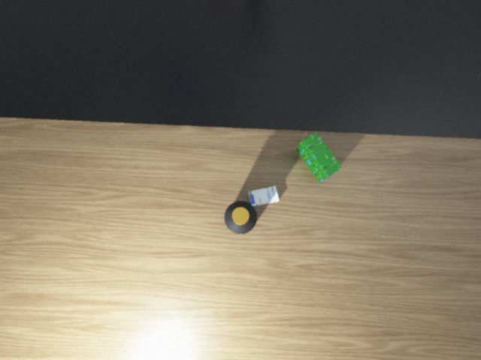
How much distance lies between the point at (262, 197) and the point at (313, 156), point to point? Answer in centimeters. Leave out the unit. 14.0
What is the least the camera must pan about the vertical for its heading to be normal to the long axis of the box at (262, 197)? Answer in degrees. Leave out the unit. 12
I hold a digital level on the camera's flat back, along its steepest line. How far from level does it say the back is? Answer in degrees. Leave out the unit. 12
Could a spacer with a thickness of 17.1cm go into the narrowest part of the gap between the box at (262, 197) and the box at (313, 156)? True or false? false
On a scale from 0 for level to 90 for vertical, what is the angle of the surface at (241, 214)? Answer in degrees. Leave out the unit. 0
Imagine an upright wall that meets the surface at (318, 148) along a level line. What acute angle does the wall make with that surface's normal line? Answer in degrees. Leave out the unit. 0
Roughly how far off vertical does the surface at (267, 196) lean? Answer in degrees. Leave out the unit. 90
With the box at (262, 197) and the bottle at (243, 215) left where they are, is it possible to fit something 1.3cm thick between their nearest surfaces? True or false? false
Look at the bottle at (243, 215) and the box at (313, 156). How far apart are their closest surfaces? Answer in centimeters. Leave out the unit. 16.7
